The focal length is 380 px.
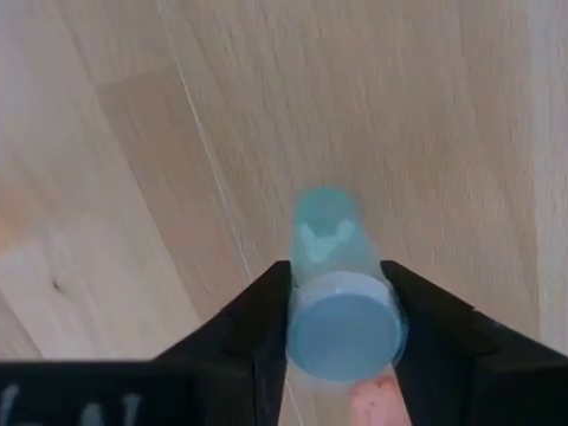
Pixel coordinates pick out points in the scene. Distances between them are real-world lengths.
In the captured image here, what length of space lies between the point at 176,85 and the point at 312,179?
0.259ft

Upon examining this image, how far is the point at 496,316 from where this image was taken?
5.85 inches

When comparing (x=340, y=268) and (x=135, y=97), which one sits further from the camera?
(x=135, y=97)

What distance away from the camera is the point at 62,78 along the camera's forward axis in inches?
6.74

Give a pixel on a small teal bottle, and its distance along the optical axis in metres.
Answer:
(335, 301), 0.080 metres

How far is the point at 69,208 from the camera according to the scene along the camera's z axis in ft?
0.635

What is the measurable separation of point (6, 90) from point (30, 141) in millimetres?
23

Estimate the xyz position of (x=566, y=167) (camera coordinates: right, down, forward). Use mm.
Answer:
(97, -16, 126)

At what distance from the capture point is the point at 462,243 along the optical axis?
0.138 metres

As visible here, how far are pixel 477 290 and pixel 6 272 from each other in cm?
22.9

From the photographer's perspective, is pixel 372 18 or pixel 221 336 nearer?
pixel 221 336

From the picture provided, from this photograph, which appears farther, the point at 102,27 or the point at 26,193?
the point at 26,193

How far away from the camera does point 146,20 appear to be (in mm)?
160

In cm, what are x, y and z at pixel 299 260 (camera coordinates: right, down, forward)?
(0.4, 1.2, 9.9)

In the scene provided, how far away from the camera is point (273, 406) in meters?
0.075

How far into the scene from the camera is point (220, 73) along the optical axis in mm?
123

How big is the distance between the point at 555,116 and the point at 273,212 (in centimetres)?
9.9

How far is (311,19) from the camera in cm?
11.5
